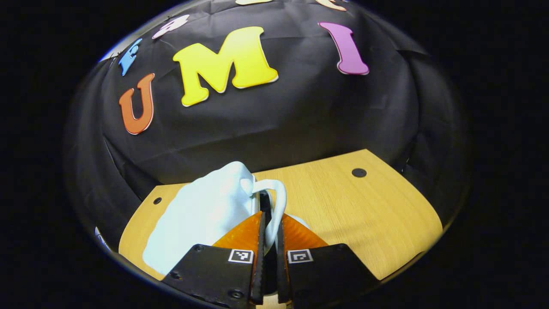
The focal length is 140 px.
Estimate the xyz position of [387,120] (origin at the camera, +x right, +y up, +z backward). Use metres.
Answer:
(0.476, 0.169, -0.402)

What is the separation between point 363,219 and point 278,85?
0.465 meters

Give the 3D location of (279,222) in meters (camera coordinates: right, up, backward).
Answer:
(0.005, -0.070, -0.112)

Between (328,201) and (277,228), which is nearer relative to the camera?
(277,228)

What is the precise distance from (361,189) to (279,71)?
45.4 cm

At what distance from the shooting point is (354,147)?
1.551 feet

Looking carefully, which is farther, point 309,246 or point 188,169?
point 188,169

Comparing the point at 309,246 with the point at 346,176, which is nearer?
the point at 309,246

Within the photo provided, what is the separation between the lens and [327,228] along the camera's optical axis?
239 mm

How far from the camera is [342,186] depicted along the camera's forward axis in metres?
0.342

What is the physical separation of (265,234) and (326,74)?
0.478 meters

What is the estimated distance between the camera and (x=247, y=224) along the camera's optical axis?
11.0cm

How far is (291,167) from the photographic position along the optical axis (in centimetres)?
48.4

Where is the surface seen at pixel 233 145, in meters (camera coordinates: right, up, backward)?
(-0.133, 0.041, -0.438)

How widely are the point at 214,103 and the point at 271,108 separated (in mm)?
182

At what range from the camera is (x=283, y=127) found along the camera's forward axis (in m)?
0.420

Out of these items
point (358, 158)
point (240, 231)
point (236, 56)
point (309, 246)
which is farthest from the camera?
point (358, 158)

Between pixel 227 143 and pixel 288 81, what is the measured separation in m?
0.296

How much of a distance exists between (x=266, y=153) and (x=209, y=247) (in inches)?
16.12

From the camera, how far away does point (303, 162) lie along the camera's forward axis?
49.3 centimetres

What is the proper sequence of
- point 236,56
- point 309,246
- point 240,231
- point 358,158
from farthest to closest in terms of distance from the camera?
point 358,158 → point 236,56 → point 240,231 → point 309,246

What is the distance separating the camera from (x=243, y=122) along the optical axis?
40.3 cm

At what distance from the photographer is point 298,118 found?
0.409 m
